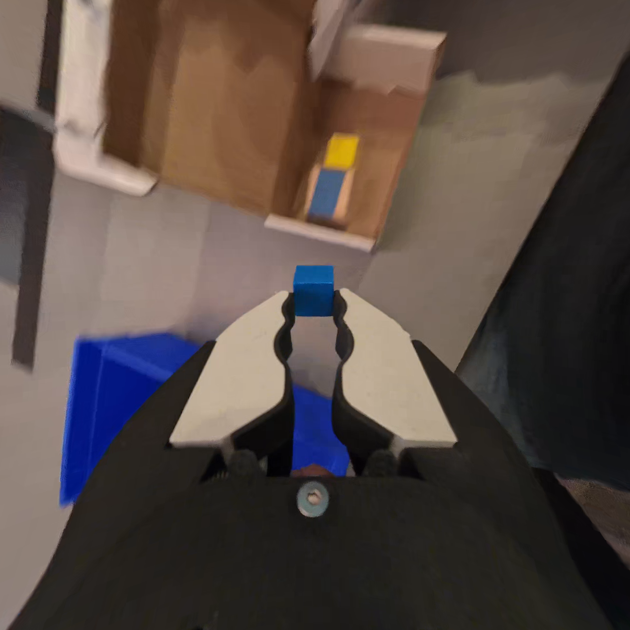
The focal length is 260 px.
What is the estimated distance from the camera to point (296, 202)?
291 mm

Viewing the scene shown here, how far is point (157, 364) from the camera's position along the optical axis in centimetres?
25.6

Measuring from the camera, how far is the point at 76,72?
328 mm

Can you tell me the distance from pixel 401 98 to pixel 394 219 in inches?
4.34

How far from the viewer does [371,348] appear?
89 mm

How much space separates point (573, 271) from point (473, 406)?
0.806ft

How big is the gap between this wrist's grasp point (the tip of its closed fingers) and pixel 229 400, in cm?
8.2

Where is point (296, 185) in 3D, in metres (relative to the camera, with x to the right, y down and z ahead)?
(-0.020, -0.138, 0.282)

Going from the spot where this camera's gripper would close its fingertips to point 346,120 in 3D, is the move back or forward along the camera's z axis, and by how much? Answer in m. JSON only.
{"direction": "forward", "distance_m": 0.123}

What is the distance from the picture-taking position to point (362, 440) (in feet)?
0.226

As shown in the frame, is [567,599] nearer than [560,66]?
Yes

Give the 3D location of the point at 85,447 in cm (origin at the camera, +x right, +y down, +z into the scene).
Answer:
(-26.8, 15.5, 30.9)

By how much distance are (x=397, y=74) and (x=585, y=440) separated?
37.7 centimetres

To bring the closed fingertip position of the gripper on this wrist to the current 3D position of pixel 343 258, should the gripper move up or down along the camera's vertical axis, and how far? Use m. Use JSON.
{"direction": "up", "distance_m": 0.052}

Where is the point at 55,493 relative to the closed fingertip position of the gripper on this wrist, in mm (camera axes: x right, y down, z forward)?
(-467, 332, 333)

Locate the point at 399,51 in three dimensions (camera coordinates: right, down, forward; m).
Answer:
(0.067, -0.210, 0.211)

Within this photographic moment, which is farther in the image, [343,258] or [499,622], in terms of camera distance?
[343,258]

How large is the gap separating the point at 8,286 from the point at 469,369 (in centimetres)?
67.9

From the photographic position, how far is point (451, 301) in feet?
0.882

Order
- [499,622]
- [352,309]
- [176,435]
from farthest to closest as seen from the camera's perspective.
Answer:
[352,309], [176,435], [499,622]

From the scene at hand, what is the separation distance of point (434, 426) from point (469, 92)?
0.308 metres

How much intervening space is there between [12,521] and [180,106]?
0.821 m

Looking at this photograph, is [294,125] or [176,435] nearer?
[176,435]

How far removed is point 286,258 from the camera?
0.999 feet

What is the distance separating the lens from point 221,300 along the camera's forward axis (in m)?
0.333

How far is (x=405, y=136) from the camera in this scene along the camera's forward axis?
25.5cm

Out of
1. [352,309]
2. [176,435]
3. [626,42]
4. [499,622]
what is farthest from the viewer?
[626,42]
